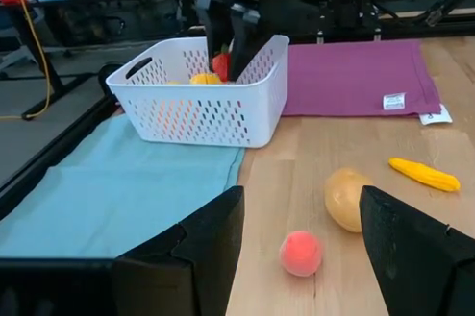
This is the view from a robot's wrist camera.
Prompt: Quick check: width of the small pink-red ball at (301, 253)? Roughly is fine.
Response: 3 cm

